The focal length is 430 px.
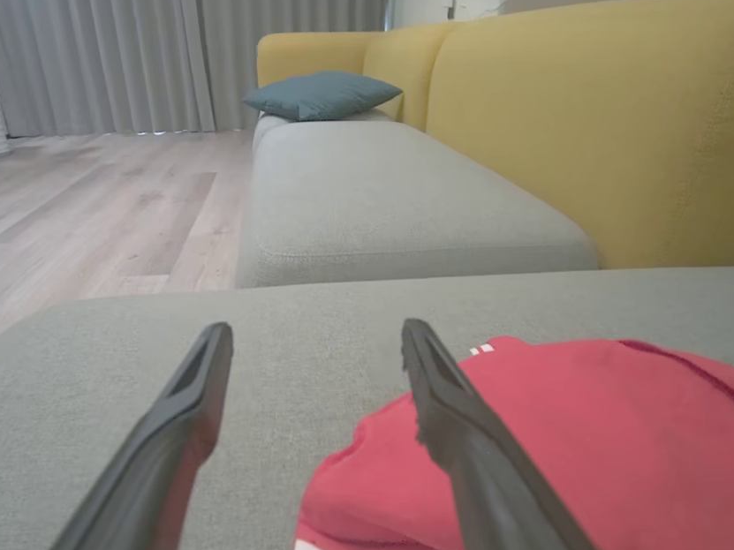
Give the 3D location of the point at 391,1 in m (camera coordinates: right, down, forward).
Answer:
(0.171, -1.957, 3.179)

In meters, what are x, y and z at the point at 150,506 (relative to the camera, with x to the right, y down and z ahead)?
(-0.031, 0.033, 0.056)

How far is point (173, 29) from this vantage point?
3095 mm

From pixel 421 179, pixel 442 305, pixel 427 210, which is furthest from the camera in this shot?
pixel 421 179

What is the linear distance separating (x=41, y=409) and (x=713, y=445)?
40.6cm

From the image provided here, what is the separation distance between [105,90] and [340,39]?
6.378 ft

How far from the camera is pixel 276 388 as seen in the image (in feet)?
0.987

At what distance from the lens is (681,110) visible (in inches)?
24.53

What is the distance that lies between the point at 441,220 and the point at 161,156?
97.53 inches

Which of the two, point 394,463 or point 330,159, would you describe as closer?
point 394,463

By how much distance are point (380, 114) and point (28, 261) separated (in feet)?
4.655

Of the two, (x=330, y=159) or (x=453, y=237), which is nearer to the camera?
(x=453, y=237)

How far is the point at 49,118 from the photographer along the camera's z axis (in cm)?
316.7

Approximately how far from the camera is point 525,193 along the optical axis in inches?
34.62

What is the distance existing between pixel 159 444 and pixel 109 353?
331 millimetres

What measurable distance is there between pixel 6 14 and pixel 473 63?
3560mm

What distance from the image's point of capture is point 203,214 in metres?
1.709

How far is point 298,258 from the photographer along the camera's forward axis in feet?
2.031

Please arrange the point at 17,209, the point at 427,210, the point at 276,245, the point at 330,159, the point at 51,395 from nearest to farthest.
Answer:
the point at 51,395 → the point at 276,245 → the point at 427,210 → the point at 330,159 → the point at 17,209

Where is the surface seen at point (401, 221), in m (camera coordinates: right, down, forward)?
(0.052, -0.083, 0.686)

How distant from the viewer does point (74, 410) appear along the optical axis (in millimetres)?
275

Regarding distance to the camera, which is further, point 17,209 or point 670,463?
point 17,209

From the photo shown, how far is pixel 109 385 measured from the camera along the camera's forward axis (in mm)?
299
